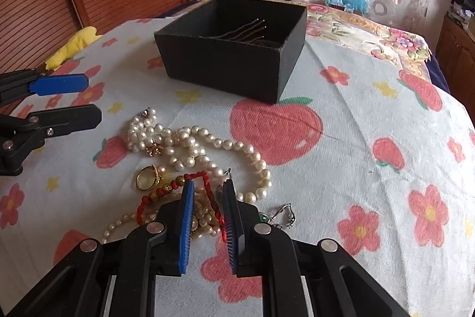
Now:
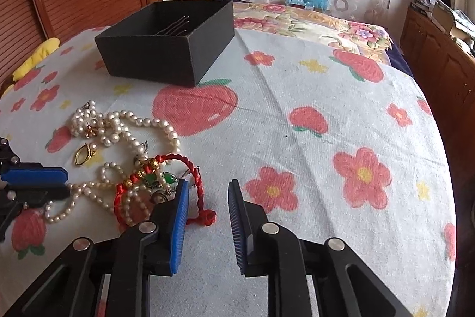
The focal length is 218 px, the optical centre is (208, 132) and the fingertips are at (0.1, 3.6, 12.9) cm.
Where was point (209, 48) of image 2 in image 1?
[291, 61]
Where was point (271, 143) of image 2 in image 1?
[358, 178]
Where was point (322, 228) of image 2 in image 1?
[396, 267]
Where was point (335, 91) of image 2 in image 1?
[407, 121]
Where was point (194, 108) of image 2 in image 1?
[279, 131]
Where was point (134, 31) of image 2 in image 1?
[195, 30]
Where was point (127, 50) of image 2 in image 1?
[198, 54]
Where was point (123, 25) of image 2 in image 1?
[184, 22]
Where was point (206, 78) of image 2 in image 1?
[285, 94]
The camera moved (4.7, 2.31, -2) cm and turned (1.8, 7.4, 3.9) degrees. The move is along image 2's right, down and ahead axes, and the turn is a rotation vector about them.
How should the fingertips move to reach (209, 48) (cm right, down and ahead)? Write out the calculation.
Match in image 1: (291, 61)
Lens distortion: too large to triangulate
Depth by eye ≈ 21.9 cm
Right of the camera ≈ 0.1 cm
Down from the camera ≈ -9.0 cm
From the fingertips = (right, down, depth) - fingertips = (0.1, -9.0, 21.9) - (0.1, 3.6, 12.9) = (0.0, -12.6, 9.0) cm
Between the fingers? no
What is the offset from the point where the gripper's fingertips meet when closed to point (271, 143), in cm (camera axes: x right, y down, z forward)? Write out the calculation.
Match in image 1: (358, 178)
Lens distortion: too large to triangulate
Depth by eye ≈ 16.1 cm
Right of the camera = (x - centre x) · depth / focal length = (271 - 208) · 16.1 / 218 = 4.7 cm
Down from the camera = (y - centre y) · depth / focal length = (143 - 132) · 16.1 / 218 = 0.8 cm
From the fingertips = (right, down, depth) - fingertips = (4.7, 0.8, 16.1) - (0.1, 3.6, 12.9) = (4.6, -2.8, 3.2) cm
Between the fingers? no
